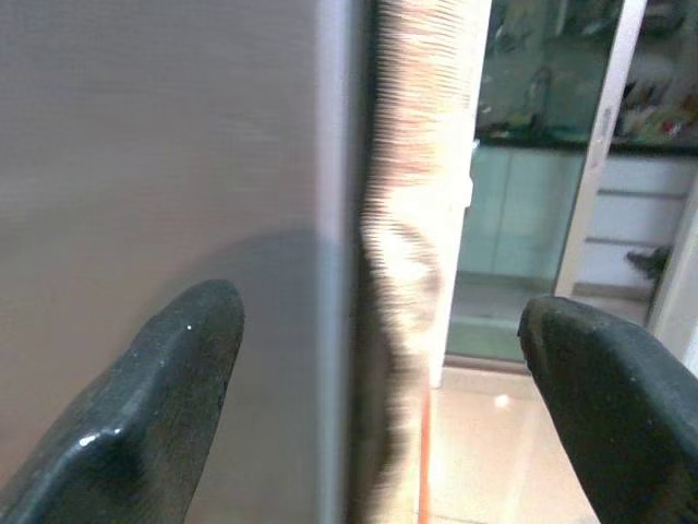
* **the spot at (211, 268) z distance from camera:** 16.9 cm
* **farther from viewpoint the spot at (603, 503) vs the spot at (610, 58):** the spot at (610, 58)
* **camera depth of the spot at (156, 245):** 16.8 cm
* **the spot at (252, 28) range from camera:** 13.3 cm
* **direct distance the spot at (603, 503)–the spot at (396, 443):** 13.2 cm
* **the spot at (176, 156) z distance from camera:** 15.2 cm
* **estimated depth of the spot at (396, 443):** 19.4 cm
